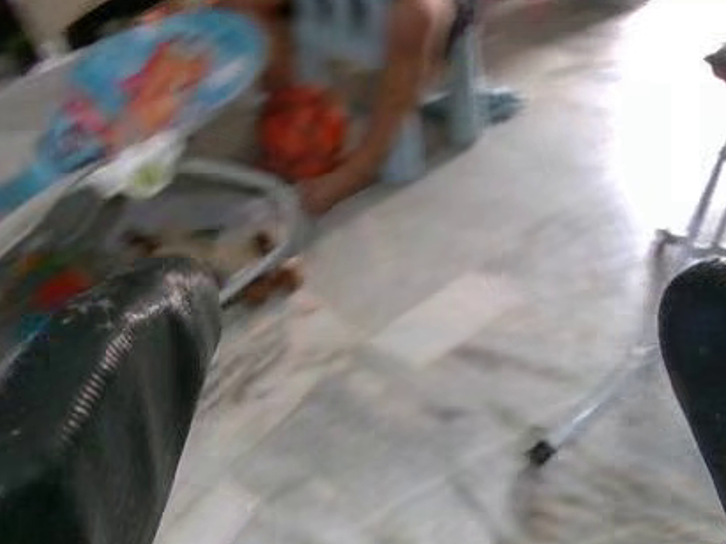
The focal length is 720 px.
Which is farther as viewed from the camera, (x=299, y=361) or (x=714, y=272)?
(x=299, y=361)

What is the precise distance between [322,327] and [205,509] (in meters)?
0.35

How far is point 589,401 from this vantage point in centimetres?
103.7

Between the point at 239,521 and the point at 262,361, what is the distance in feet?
0.88

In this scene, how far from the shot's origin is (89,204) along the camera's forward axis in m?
1.05

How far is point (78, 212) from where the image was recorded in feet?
3.47

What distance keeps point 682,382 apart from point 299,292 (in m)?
1.15

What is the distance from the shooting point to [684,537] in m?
0.89

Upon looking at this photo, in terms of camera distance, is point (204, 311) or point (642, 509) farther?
point (642, 509)

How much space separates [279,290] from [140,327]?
115.8 centimetres

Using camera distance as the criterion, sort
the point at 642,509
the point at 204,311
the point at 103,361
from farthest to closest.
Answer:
the point at 642,509
the point at 204,311
the point at 103,361

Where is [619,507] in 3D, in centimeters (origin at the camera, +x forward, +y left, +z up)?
(91.6, -32.8, -30.2)

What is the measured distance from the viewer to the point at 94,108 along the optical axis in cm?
125.9

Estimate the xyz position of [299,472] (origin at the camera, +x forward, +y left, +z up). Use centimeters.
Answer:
(96.8, 8.4, -26.5)

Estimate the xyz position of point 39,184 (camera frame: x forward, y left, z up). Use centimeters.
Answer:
(122.7, 54.0, 14.7)

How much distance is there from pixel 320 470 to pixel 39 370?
36.99 inches

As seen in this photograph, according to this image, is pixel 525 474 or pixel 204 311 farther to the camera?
pixel 525 474

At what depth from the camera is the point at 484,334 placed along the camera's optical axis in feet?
3.76

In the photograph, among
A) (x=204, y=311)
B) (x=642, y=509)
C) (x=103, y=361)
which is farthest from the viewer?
(x=642, y=509)

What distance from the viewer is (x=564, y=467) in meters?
0.96

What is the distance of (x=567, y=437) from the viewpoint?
992mm

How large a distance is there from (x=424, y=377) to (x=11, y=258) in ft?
2.01

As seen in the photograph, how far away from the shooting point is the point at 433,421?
1021mm
